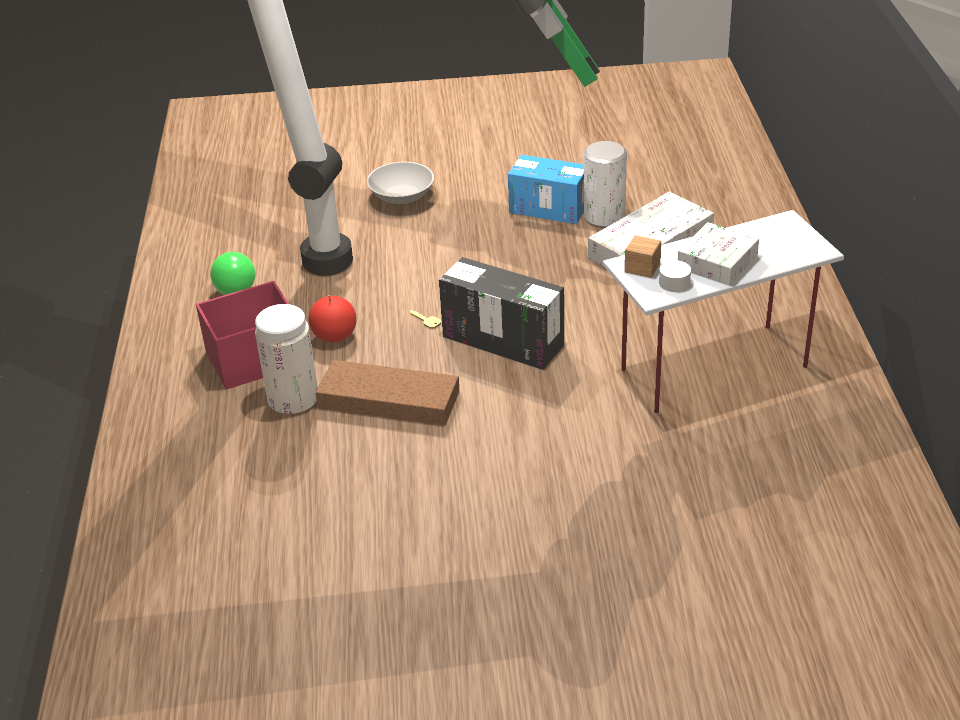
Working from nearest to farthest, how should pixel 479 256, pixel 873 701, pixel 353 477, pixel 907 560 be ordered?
pixel 873 701, pixel 907 560, pixel 353 477, pixel 479 256

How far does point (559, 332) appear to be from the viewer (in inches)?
75.20

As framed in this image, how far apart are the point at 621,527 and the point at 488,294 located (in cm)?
39.5

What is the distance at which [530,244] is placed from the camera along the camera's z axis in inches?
84.42

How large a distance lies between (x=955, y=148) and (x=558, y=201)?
743 millimetres

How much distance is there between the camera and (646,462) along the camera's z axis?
1745 millimetres

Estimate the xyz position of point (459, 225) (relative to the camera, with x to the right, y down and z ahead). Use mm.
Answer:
(-33, -215, 2196)

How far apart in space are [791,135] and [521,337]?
0.65 metres

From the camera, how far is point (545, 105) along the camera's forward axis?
8.191 feet

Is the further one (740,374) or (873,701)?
(740,374)

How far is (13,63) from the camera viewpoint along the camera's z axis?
411.6 cm

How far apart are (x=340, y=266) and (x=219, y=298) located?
0.24m

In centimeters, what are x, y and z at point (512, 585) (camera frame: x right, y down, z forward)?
(3.8, 26.1, 159.2)

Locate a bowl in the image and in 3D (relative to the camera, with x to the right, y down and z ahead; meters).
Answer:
(400, 182), at (-0.133, -0.297, 2.295)

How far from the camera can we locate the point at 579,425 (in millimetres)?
1806

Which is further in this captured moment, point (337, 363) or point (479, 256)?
point (479, 256)

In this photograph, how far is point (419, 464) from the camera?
176.0 centimetres

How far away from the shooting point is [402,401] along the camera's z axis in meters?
1.82
